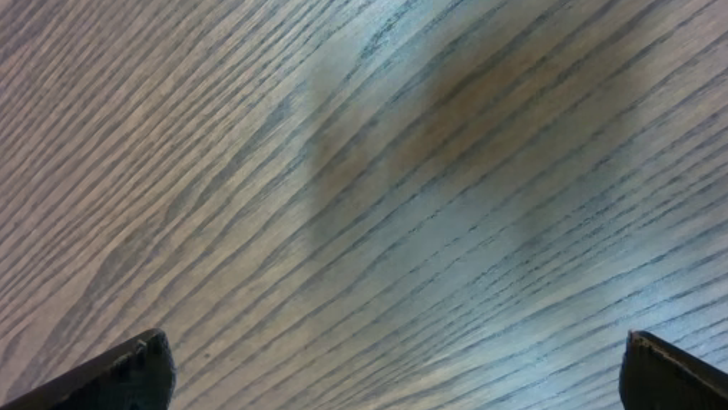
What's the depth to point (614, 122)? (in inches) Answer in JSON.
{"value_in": 5.8}
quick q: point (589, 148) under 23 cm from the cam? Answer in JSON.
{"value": true}
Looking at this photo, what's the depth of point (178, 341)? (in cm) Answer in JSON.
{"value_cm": 22.2}
